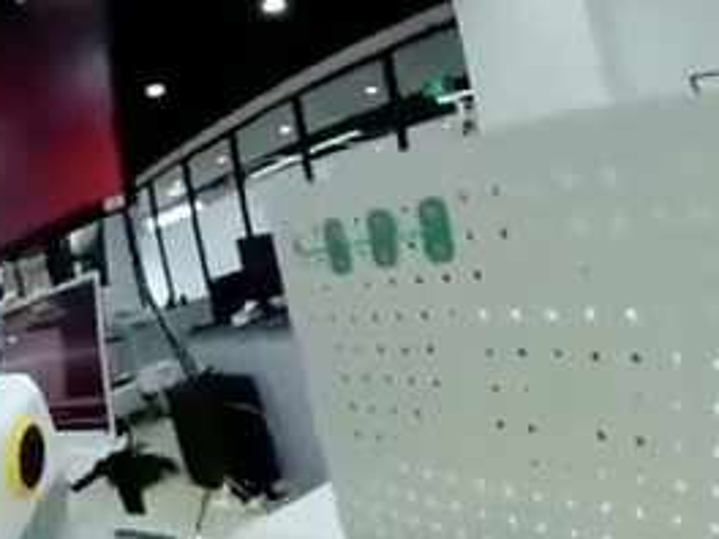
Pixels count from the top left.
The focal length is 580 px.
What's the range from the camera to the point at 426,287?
0.40 m
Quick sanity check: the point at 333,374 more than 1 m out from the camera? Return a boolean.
False
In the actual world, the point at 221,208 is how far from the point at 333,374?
4.95 m
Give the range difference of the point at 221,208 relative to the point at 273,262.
2.17 m
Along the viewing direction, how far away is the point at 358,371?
0.47 m
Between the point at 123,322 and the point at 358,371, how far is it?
5.09 m
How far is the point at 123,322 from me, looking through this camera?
5.05 m
